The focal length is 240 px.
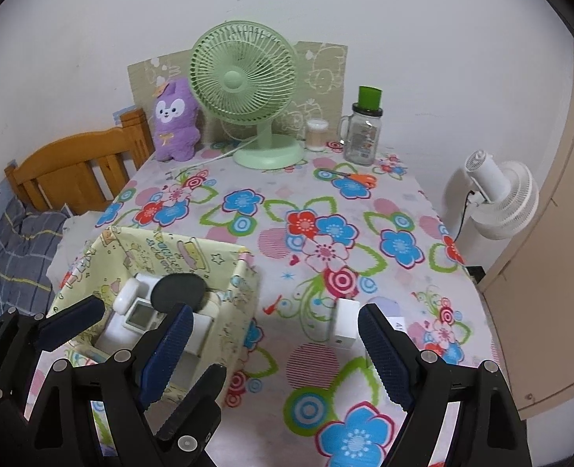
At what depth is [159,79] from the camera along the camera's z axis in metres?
0.50

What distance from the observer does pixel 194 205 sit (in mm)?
423

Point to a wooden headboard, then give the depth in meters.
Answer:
(77, 169), 0.616 meters

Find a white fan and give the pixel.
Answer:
(500,197)

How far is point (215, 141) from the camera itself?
64.4 cm

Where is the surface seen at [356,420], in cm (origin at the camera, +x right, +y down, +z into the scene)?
(7.5, 19.1, 18.8)

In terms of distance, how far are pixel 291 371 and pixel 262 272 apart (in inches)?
5.50

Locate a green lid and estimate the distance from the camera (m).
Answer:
[369, 97], 0.440 m

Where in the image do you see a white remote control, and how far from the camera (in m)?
(140, 314), 0.236 m

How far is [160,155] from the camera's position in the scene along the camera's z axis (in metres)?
0.55

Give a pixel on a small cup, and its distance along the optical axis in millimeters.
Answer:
(316,135), 566 millimeters

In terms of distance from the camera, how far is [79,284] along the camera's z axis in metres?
0.20

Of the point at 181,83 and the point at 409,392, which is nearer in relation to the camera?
the point at 409,392

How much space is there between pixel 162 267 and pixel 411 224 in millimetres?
409

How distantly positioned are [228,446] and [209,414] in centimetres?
17.0

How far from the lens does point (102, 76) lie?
0.45 meters

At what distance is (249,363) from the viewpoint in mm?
235

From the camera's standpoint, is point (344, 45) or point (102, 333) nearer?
point (102, 333)

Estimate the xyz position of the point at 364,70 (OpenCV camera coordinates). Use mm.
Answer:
(206, -425, 503)

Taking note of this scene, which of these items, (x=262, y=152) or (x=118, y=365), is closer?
(x=118, y=365)

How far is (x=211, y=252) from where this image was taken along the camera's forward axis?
0.23 m

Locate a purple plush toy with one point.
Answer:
(175, 120)

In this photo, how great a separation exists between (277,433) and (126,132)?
2.531 ft
